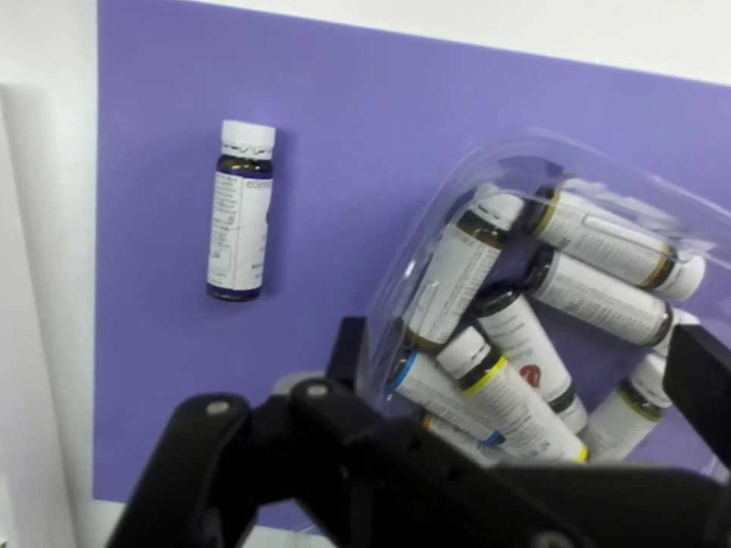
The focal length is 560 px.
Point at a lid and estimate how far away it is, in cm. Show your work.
Pixel: (499, 208)
Opposite edges: (473, 194), (517, 217)
Size in the image = √((517 − 473)² + (217 − 194)²) = 50 px
Actual size ≈ 2.1 cm
Depth = focal length × actual size ÷ size in the image = 560 × 2.1 ÷ 50 = 23.5 cm
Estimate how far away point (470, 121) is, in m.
0.250
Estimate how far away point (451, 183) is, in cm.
25.7
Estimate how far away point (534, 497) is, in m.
0.083
